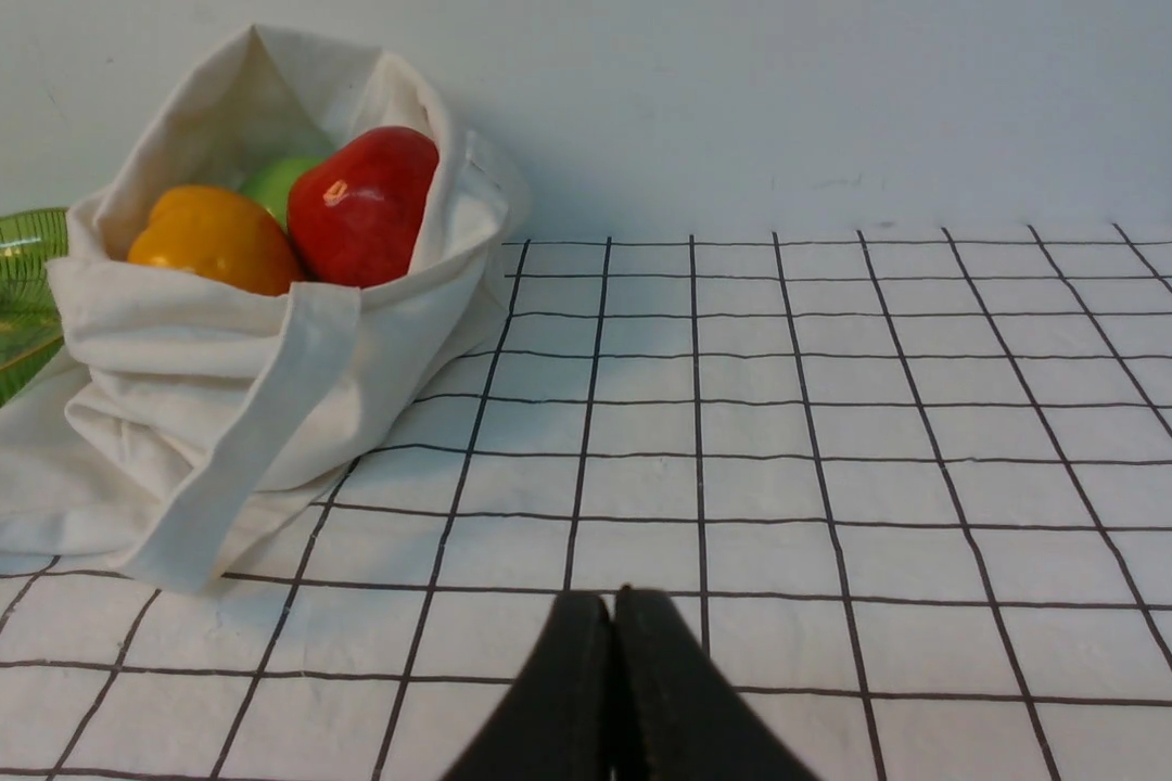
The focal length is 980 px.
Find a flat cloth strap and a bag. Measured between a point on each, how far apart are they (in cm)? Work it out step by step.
Flat cloth strap: pixel (243, 445), depth ≈ 31.8 cm
Bag: pixel (190, 359), depth ≈ 37.5 cm
Gap in the image plane ≈ 5.0 cm
Depth gap = 37.5 - 31.8 = 5.7 cm
Distance = √(gap in the image plane² + depth gap²) = √(5.0² + 5.7²) = 7.6 cm
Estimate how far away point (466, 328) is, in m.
0.496
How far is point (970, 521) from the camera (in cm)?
37.2
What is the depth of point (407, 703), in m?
0.314
